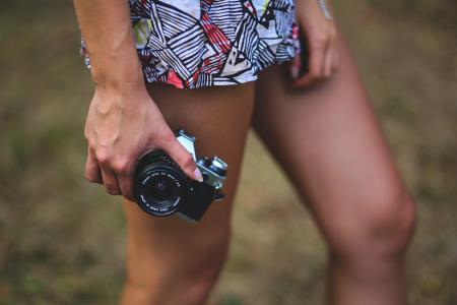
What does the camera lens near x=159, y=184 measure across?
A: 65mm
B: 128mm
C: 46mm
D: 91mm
A: 65mm
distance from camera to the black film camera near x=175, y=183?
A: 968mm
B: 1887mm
A: 968mm
